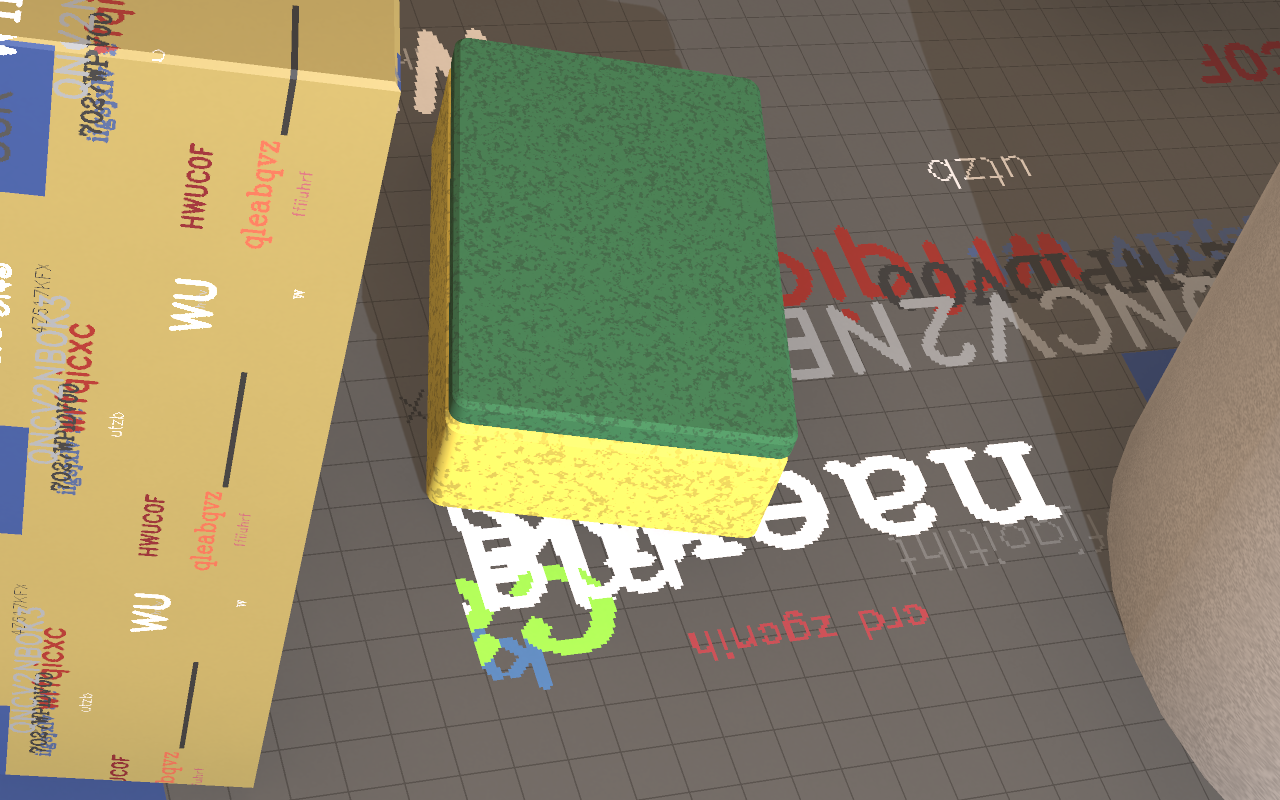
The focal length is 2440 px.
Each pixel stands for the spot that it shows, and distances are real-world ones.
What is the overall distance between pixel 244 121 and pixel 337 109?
0.011 m

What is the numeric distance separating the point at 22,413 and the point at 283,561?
1.88 inches

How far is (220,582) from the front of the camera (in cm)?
35.9

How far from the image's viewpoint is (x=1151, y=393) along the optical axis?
1.686 ft

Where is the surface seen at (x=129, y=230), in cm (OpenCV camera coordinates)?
(-6.3, -2.1, 30.2)

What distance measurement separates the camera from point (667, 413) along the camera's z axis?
1.433ft

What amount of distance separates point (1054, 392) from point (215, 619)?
0.685 ft

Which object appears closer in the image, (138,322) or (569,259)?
(138,322)

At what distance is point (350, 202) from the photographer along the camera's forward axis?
0.301m

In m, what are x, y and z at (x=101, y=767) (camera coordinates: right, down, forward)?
(-0.087, 0.059, 0.395)

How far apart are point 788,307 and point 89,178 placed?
0.764 feet

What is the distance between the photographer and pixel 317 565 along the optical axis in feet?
1.432

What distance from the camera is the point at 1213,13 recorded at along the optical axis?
606mm

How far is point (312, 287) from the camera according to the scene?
312 millimetres

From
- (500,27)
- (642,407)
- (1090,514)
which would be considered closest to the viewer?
(642,407)

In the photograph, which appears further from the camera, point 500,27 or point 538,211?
point 500,27

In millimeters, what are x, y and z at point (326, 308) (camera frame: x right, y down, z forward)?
(-40, -12, 315)

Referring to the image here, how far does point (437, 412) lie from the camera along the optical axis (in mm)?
447

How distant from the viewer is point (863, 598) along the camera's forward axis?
460 millimetres

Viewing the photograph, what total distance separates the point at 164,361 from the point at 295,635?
0.115m

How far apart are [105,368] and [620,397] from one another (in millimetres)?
134

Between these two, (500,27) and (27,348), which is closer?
(27,348)

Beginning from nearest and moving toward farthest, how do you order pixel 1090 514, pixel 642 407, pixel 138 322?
pixel 138 322
pixel 642 407
pixel 1090 514
